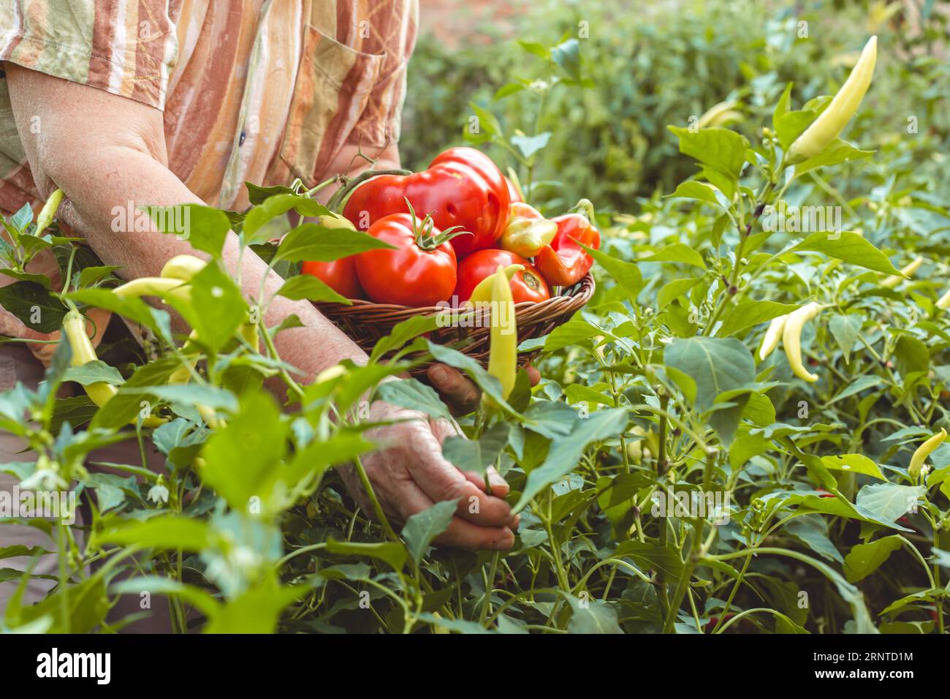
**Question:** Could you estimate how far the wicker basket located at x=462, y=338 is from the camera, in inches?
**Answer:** approx. 50.1 in

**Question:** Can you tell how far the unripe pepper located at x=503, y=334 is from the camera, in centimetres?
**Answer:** approx. 106.5 cm

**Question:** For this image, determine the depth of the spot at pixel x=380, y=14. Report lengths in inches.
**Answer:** approx. 70.9 in

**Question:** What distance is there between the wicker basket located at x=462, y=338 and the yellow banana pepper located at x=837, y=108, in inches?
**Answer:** approx. 16.0 in

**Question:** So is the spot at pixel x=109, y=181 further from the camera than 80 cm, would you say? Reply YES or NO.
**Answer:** YES

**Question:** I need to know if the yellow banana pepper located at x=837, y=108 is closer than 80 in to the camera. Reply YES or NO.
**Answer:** YES

